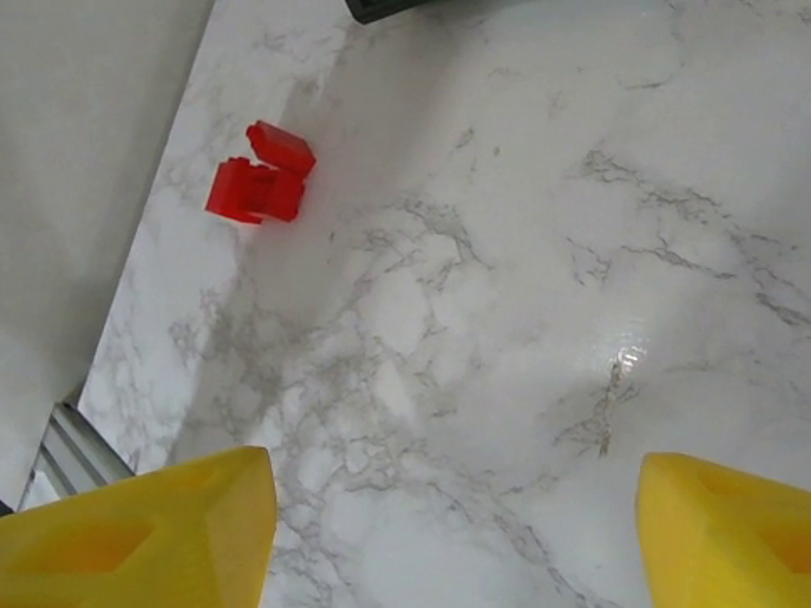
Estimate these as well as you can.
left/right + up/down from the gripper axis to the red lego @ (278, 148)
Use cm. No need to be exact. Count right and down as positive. -12, 6
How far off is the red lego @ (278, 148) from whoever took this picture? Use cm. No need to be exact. 44
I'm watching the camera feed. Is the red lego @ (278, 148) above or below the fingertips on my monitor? above
